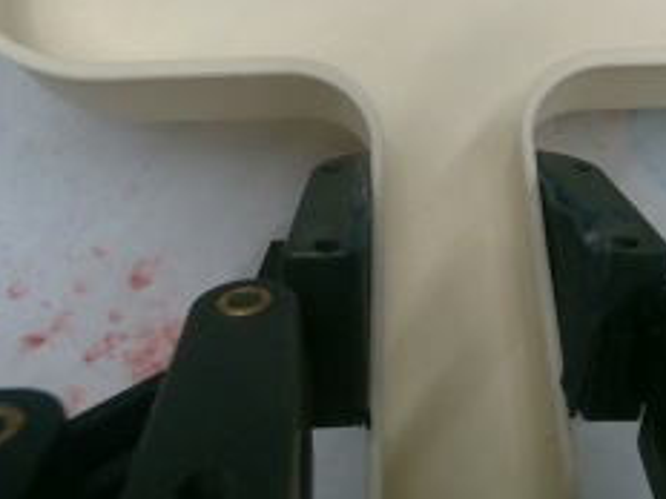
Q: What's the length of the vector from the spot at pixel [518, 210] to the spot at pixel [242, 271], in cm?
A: 6.1 cm
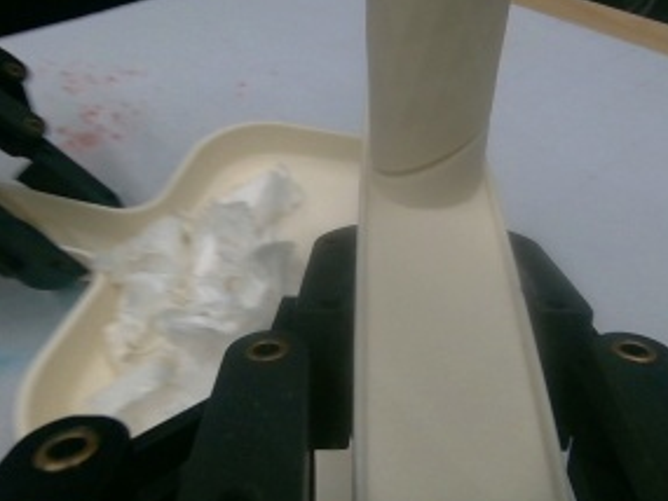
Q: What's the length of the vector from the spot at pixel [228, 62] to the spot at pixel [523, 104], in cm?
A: 19.7 cm
